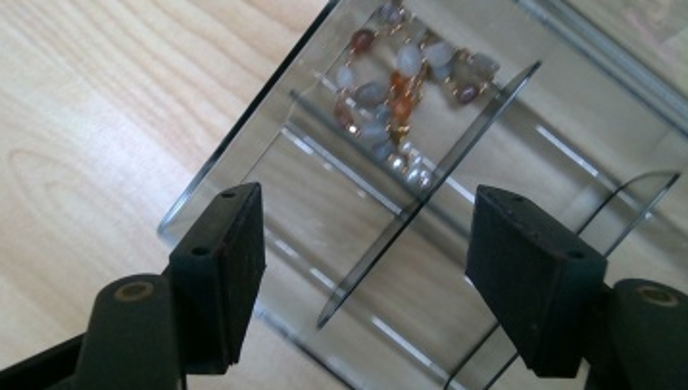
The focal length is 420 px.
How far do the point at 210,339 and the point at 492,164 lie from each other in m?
0.129

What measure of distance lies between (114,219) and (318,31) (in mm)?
117

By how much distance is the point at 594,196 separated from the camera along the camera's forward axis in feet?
0.535

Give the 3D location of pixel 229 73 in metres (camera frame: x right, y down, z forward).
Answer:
(-0.047, -0.049, 0.169)

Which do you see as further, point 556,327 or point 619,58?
point 619,58

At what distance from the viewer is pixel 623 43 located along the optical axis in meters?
0.161

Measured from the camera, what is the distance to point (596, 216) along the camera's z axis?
162 millimetres

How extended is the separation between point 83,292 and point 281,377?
0.307 feet

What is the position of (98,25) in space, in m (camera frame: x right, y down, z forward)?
(-0.102, -0.070, 0.171)

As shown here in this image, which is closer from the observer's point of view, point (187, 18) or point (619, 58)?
point (619, 58)

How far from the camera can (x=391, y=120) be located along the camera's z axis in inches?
6.47

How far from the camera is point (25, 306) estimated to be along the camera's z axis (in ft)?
0.587

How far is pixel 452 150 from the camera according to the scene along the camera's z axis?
16.4cm

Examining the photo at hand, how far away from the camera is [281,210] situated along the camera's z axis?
170 mm

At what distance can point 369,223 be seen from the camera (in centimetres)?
16.9

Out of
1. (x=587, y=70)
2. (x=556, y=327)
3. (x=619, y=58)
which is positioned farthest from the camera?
(x=587, y=70)

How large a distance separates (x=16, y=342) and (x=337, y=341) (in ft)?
0.470
